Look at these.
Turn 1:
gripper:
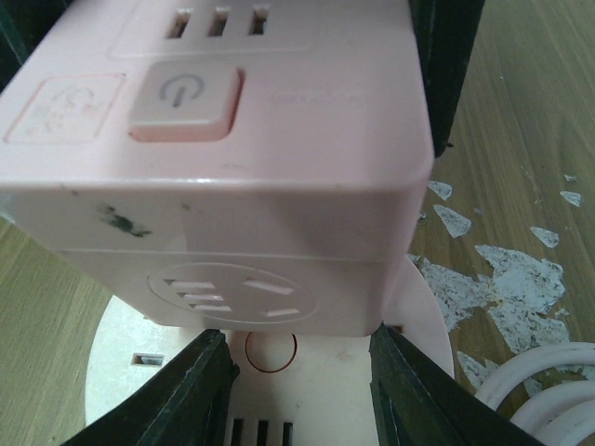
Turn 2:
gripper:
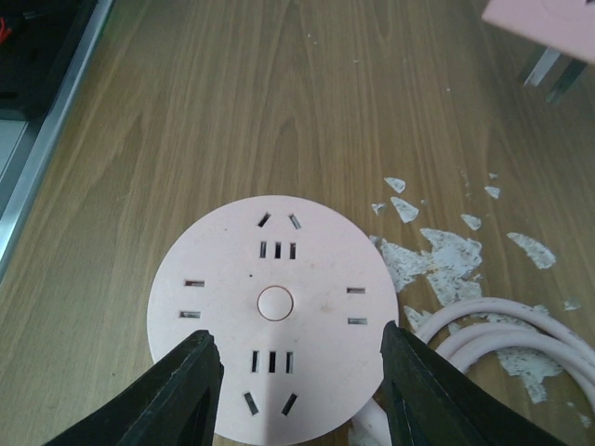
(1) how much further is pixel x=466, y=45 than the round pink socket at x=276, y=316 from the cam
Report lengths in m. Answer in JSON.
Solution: {"value_m": 0.130}
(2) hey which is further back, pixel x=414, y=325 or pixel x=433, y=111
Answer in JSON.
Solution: {"value": "pixel x=433, y=111"}
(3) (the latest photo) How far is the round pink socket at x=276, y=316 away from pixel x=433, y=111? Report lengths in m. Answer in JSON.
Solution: {"value_m": 0.177}
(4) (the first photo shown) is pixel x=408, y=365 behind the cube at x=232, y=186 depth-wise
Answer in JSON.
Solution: {"value": true}
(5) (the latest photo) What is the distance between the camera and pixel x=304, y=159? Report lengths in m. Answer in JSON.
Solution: {"value_m": 0.214}
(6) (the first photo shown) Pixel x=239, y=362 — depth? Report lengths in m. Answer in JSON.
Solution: {"value_m": 0.098}
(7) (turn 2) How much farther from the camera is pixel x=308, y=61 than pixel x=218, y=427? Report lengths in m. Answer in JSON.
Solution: {"value_m": 0.128}
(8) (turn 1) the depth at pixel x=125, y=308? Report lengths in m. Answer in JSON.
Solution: {"value_m": 0.106}
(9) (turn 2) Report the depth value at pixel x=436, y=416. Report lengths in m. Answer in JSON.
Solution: {"value_m": 0.070}
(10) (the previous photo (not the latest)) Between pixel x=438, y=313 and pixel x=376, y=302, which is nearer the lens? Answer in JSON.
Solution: {"value": "pixel x=376, y=302"}
